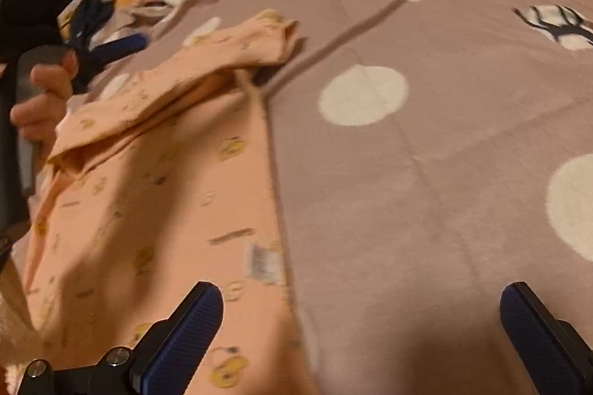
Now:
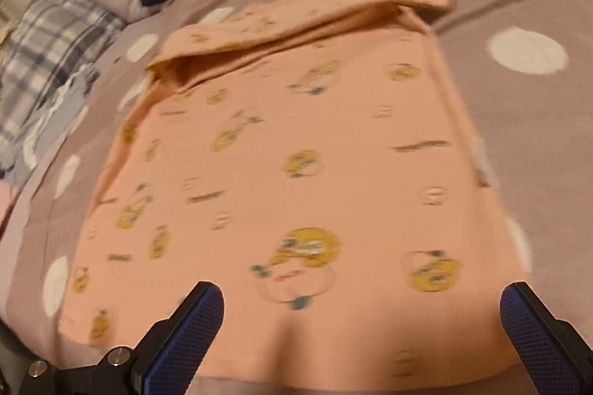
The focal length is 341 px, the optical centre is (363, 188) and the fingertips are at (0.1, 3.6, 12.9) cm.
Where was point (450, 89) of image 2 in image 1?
[263, 166]
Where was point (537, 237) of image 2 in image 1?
[324, 333]
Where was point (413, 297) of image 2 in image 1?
[211, 392]
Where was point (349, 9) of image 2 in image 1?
[194, 80]
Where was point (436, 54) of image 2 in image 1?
[258, 123]
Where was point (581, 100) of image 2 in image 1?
[409, 149]
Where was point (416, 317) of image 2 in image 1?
out of view
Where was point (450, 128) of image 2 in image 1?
[258, 213]
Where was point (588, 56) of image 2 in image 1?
[435, 84]
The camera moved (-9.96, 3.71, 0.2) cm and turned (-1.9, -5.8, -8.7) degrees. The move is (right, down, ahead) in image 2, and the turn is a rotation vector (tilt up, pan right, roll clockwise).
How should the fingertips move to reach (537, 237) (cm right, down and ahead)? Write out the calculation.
Match in image 1: (324, 333)
Lens distortion: too large to triangulate
Estimated depth: about 15.2 cm
Right of the camera: about 8.6 cm
Down from the camera: about 2.4 cm
Offset = (right, down, depth) - fingertips = (8.6, 2.4, 15.2) - (0.1, 3.6, 12.9) = (8.5, -1.2, 2.3) cm
Between the fingers? no
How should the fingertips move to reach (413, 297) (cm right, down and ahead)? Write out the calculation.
Match in image 1: (211, 392)
Lens distortion: too large to triangulate
Estimated depth: about 14.9 cm
Right of the camera: about 2.3 cm
Down from the camera: about 5.0 cm
Offset = (right, down, depth) - fingertips = (2.3, 5.0, 14.9) - (0.1, 3.6, 12.9) = (2.2, 1.4, 2.0) cm
Between the fingers? no
